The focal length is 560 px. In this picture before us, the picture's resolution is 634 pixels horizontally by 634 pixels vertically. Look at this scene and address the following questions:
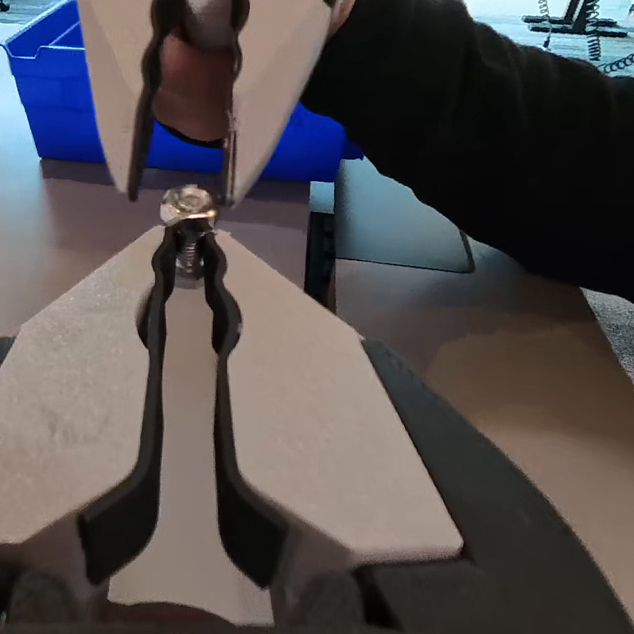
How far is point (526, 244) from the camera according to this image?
364 millimetres

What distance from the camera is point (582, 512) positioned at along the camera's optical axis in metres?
0.285

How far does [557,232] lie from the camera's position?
1.155 ft

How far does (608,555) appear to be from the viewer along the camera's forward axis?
27.2 cm

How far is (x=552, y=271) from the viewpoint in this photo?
38.9 cm

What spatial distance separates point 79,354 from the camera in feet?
0.280

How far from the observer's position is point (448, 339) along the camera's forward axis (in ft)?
1.169

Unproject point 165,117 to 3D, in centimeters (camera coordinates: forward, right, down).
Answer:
(22.7, -6.7, -8.6)

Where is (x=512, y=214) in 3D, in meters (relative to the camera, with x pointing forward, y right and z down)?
(0.345, 0.101, -0.059)

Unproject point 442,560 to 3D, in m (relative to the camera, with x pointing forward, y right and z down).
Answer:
(0.070, 0.012, 0.027)

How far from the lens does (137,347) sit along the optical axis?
90 mm

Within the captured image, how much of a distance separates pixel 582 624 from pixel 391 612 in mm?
19

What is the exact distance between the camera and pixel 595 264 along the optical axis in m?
0.370
